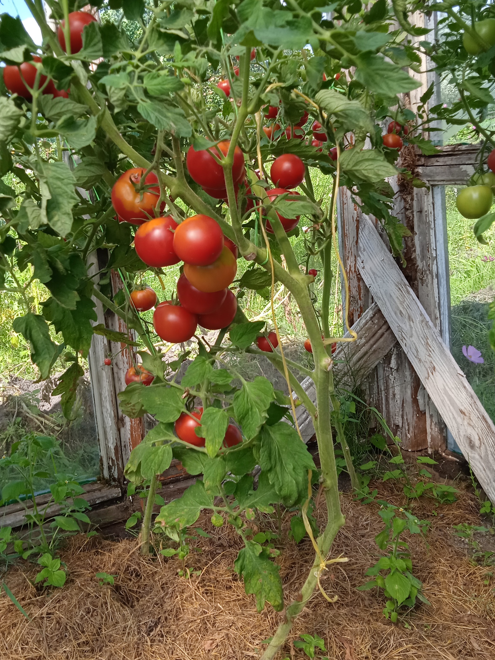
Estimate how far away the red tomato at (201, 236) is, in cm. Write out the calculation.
Opposite edges: (198, 214), (198, 265)
Actual span ≈ 6.4 cm
Apparent span = 265 − 214 = 51 px
Focal length ≈ 610 px
Distance = focal length × actual span ÷ apparent span = 610 × 6.4 ÷ 51 = 76.5 cm
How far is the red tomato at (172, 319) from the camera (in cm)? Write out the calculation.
Opposite edges: (153, 322), (197, 322)
Actual span ≈ 6.7 cm
Apparent span = 197 − 153 = 44 px
Distance = focal length × actual span ÷ apparent span = 610 × 6.7 ÷ 44 = 92.9 cm
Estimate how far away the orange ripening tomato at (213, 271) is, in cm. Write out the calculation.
Opposite edges: (187, 280), (236, 259)
Actual span ≈ 7.1 cm
Apparent span = √((236 − 187)² + (280 − 259)²) = 53 px
Distance = focal length × actual span ÷ apparent span = 610 × 7.1 ÷ 53 = 81.7 cm
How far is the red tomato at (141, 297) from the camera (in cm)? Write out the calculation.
Opposite edges: (132, 303), (156, 293)
Actual span ≈ 5.3 cm
Apparent span = √((156 − 132)² + (303 − 293)²) = 26 px
Distance = focal length × actual span ÷ apparent span = 610 × 5.3 ÷ 26 = 124.3 cm
